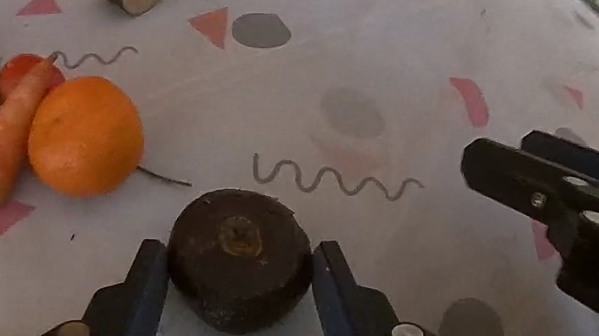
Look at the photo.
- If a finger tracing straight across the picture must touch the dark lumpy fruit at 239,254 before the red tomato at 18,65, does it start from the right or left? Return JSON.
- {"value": "right"}
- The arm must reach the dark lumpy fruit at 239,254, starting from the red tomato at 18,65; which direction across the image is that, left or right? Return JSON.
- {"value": "right"}
